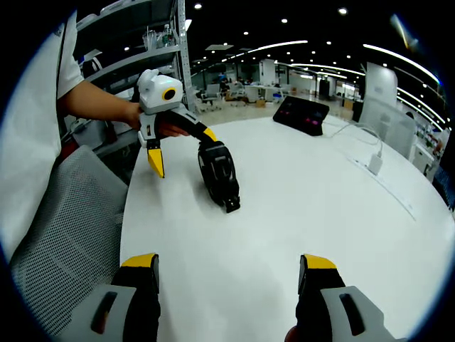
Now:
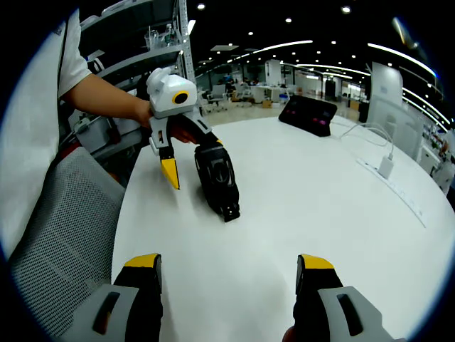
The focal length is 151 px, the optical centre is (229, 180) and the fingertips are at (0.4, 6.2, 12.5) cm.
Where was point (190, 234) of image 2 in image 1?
[194, 227]
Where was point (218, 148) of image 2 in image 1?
[221, 146]
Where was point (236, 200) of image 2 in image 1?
[236, 193]
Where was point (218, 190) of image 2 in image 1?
[220, 185]
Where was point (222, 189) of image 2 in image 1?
[223, 183]
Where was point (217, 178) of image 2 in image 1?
[221, 173]
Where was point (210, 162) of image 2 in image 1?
[214, 159]
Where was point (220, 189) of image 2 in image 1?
[222, 184]
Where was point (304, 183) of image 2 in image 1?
[298, 179]
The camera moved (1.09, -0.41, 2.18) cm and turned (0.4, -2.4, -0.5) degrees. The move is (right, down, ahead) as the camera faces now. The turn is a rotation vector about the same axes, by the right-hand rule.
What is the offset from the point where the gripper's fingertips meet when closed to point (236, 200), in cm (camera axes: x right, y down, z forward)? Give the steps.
Match in image 1: (236, 193)
Lens distortion: small
With the camera's turn undone = (236, 193) rotated by (-0.4, 2.4, 0.5) degrees = (242, 194)
Shift in x = 242 - 236 = 6 px, too small to triangulate
Estimated depth ≈ 21.5 cm
Right of the camera = (x - centre x) * depth / focal length = (236 - 229) * 21.5 / 151 = 1.0 cm
Down from the camera = (y - centre y) * depth / focal length = (200 - 180) * 21.5 / 151 = 2.8 cm
From the fingertips = (right, down, depth) - fingertips = (1.0, 2.8, 21.5) - (0.4, 6.2, 12.5) = (0.6, -3.4, 9.0) cm
Between the fingers? no
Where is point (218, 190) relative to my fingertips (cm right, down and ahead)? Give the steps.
Match in image 1: (220, 185)
Lens distortion: small
With the camera's turn undone = (220, 185) rotated by (-0.4, 2.4, 0.5) degrees = (226, 186)
Shift in x = 226 - 218 = 8 px, too small to triangulate
Estimated depth ≈ 20.3 cm
Right of the camera = (x - centre x) * depth / focal length = (218 - 229) * 20.3 / 151 = -1.5 cm
Down from the camera = (y - centre y) * depth / focal length = (190 - 180) * 20.3 / 151 = 1.3 cm
From the fingertips = (right, down, depth) - fingertips = (-1.5, 1.3, 20.3) - (0.4, 6.2, 12.5) = (-1.9, -4.9, 7.8) cm
Between the fingers? no
